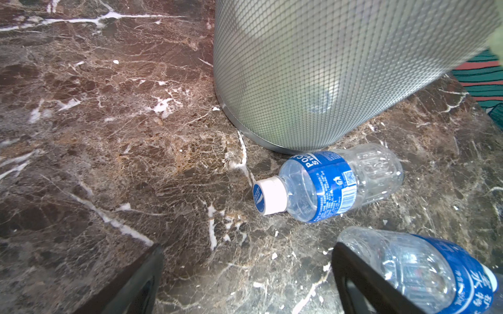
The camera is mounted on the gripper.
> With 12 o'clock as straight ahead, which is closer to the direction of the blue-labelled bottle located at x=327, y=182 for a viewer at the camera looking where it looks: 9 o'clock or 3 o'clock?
3 o'clock
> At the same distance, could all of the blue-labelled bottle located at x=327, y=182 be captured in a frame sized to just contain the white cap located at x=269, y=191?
no
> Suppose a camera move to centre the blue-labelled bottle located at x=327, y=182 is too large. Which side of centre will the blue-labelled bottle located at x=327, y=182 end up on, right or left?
left
